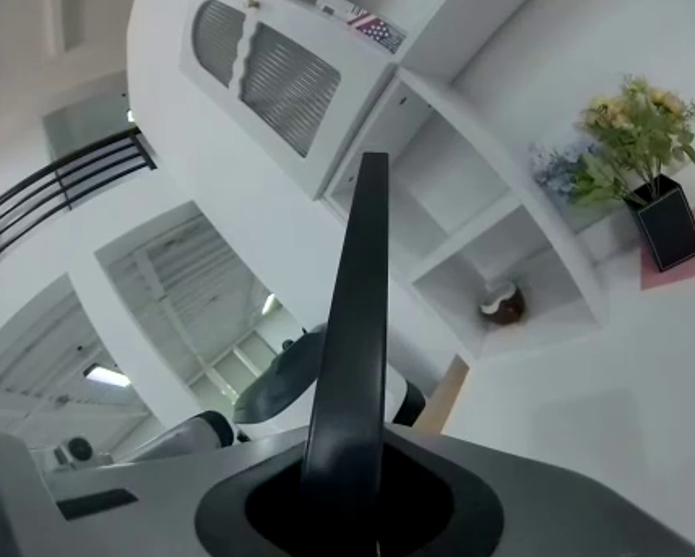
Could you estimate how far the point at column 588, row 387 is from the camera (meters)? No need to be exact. 0.23 meters
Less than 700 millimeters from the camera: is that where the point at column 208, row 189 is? No
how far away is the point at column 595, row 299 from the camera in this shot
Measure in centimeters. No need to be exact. 27 centimeters
